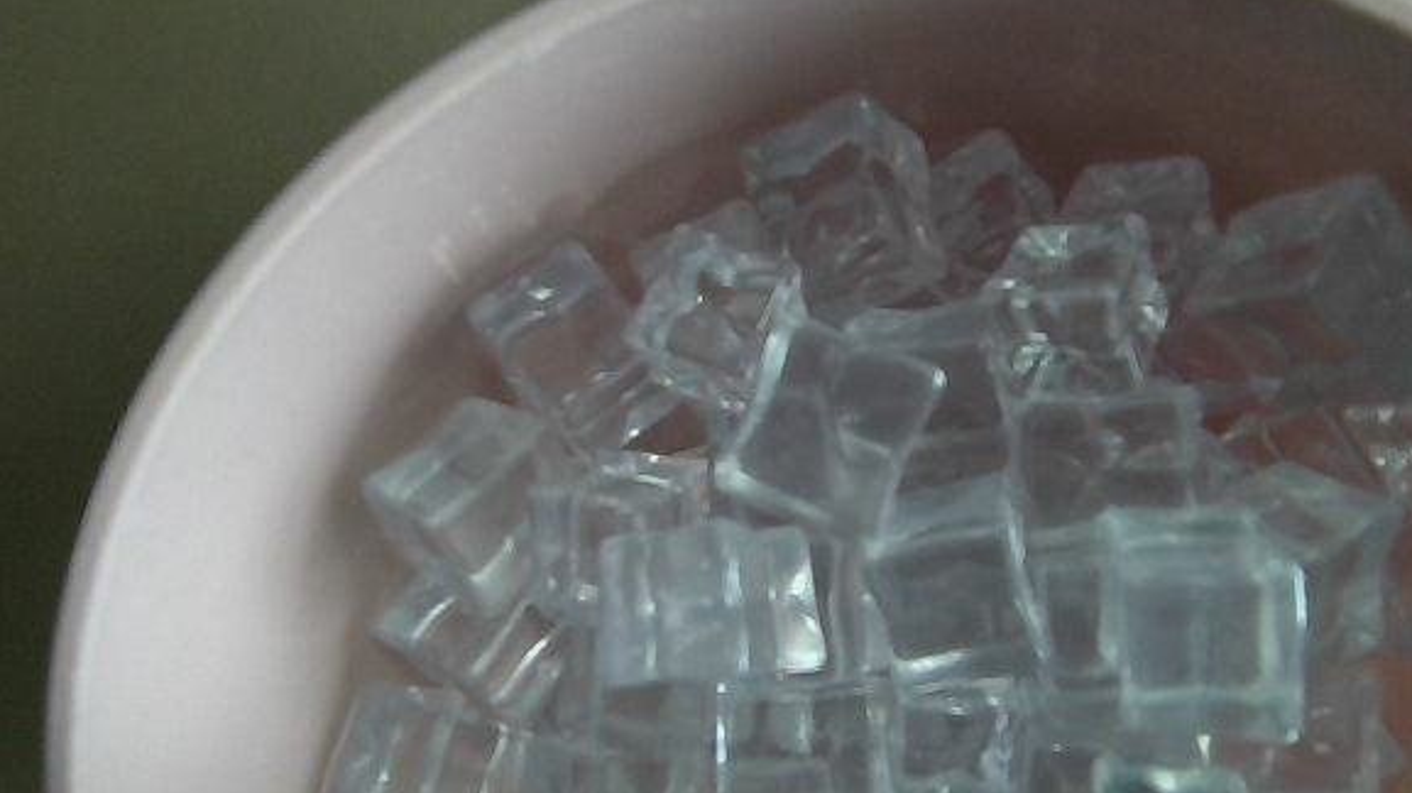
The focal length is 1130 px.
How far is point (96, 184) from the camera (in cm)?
20.2
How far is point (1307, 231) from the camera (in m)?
0.15
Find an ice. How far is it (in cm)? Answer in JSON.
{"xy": [549, 321], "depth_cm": 16.8}
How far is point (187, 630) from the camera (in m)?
0.13
